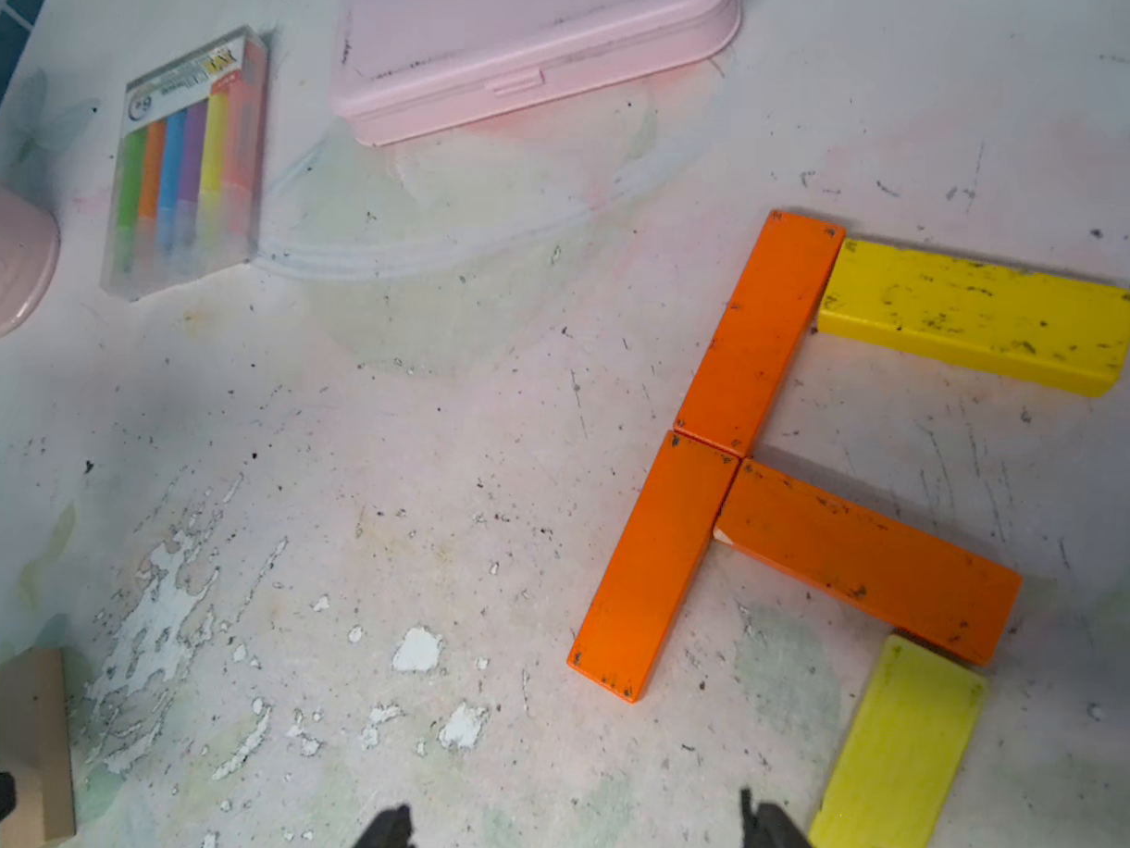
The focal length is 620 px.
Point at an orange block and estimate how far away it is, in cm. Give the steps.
Pixel: (867, 559)
Opposite edges: (845, 603), (886, 517)
Apparent size = √((886 − 845)² + (603 − 517)²) = 95 px
True size ≈ 3.0 cm
Distance = focal length × true size ÷ apparent size = 620 × 3.0 ÷ 95 = 19.6 cm
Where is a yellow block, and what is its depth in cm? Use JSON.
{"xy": [983, 314], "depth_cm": 20.8}
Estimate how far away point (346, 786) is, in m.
0.26
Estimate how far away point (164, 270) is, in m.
0.36
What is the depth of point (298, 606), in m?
0.29
